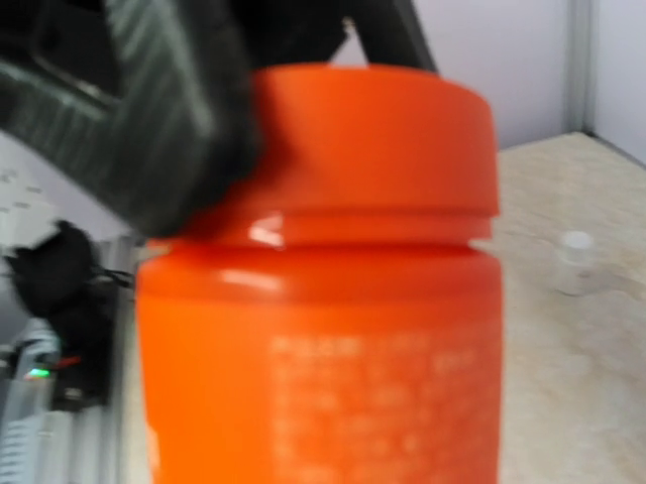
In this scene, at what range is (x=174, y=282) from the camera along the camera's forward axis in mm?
62

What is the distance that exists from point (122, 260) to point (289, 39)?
2.033 feet

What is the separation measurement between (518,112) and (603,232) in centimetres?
29.9

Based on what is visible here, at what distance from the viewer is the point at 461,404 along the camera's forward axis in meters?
0.062

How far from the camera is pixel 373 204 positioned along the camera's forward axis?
0.054 m

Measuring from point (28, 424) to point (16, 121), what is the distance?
19.68 inches

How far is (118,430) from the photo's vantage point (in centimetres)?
43.5

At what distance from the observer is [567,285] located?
1.563 feet

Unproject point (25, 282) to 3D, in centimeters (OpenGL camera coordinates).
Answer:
(-26.8, -3.7, -43.3)

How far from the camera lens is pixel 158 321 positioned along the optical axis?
0.210 feet

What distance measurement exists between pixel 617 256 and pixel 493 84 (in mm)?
348

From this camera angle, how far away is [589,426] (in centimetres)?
36.0

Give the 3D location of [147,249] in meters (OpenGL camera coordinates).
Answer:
(-0.233, -0.010, -0.688)

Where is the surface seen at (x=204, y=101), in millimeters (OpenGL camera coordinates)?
(-10, 12, -43)

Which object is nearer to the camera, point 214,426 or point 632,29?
point 214,426

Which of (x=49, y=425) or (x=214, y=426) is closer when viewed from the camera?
(x=214, y=426)

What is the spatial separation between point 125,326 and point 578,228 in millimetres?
533

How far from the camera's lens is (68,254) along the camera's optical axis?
457 mm

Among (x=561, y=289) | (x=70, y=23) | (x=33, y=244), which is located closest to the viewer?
(x=70, y=23)

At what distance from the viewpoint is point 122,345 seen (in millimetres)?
528

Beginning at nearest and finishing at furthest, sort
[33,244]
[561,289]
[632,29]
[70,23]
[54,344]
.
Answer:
[70,23], [33,244], [561,289], [54,344], [632,29]

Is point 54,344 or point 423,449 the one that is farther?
point 54,344

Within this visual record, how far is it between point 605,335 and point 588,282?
0.075 meters
